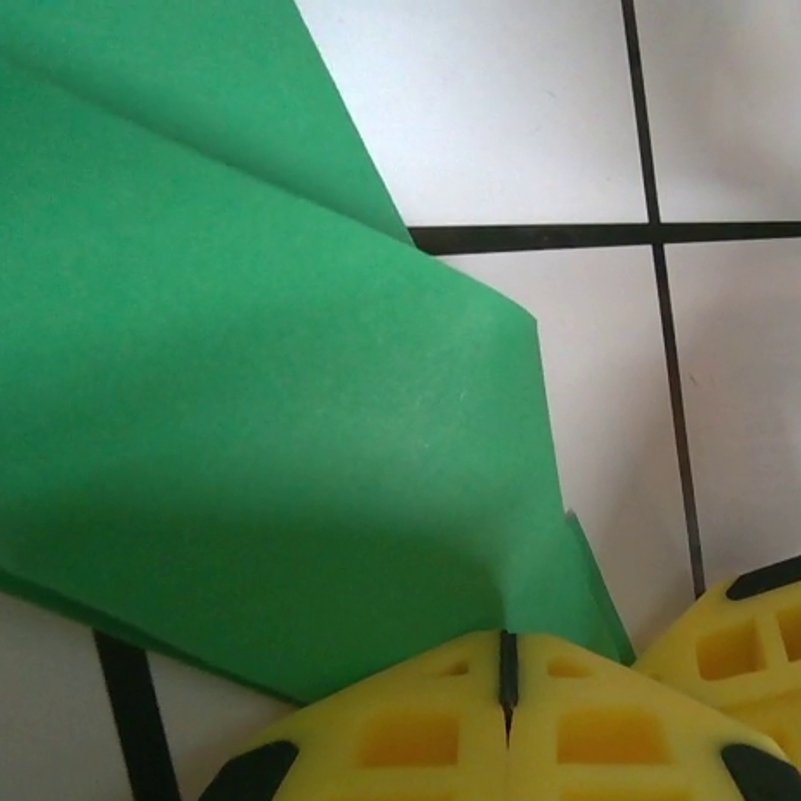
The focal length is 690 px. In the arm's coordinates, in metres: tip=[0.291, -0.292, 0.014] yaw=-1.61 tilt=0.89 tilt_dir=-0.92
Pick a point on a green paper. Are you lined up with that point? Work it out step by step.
Green paper: at (251, 439)
Spot straight below the gripper: (492, 661)
Error right in the picture ≈ -0.036 m
Error up in the picture ≈ 0.031 m
Picture right, in the arm's axes = (cos(yaw), sin(yaw)) = (cos(-1.61), sin(-1.61)) = (-0.039, -0.999)
Picture up, in the arm's axes = (-sin(yaw), cos(yaw)) = (0.999, -0.039)
Move = error right × picture right + error up × picture up = -0.036 × (-0.039, -0.999) + 0.031 × (0.999, -0.039) = (0.032, 0.035) m
Goal = tip + move = (0.291, -0.292) + (0.032, 0.035) = (0.323, -0.257) m
Distance to move = √(0.032² + 0.035²) = 0.047 m
Lined up (within 0.02 m)? 0.047 ≥ 0.02, so no
